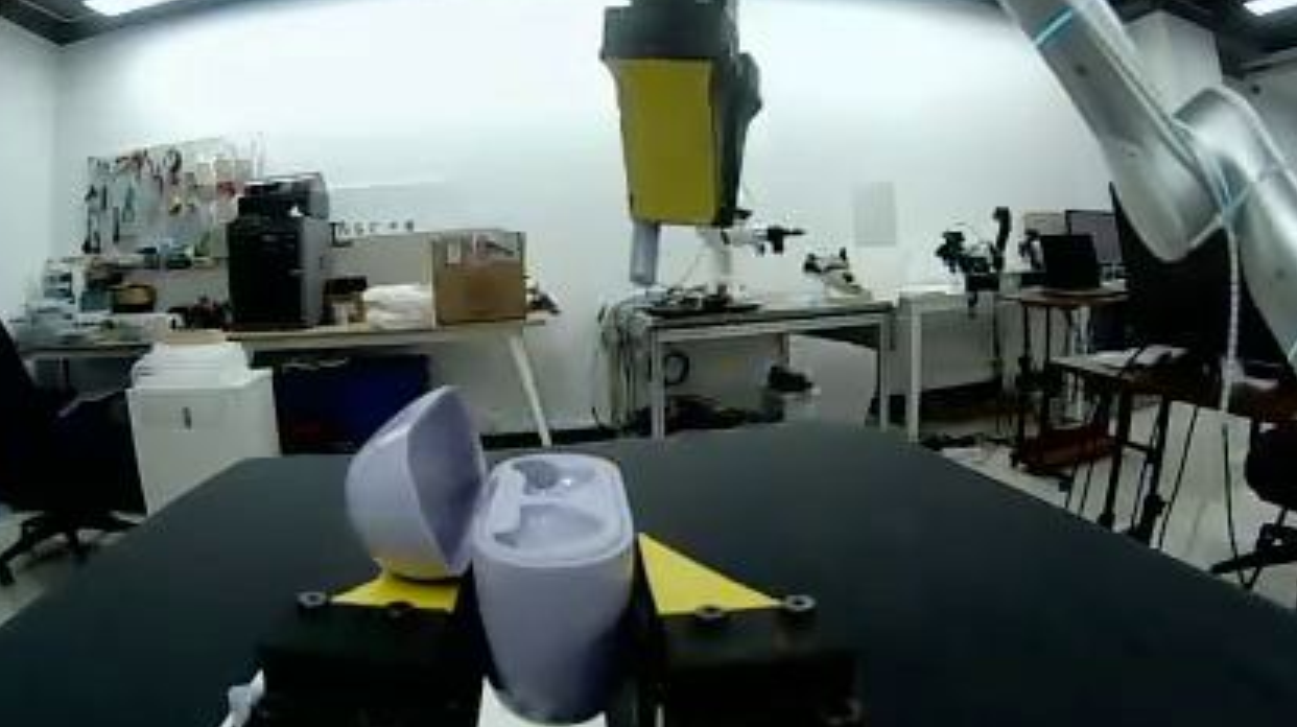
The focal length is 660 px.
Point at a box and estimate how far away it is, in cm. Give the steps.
Pixel: (474, 264)
Edge pixels: (433, 277), (524, 277)
Size in pixels = 524 - 433 = 91 px
Actual size ~ 34.0 cm
Depth = focal length * actual size / size in pixels = 660 * 34.0 / 91 = 246.6 cm
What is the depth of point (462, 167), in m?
3.072
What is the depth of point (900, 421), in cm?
295.5
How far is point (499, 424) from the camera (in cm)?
307.3
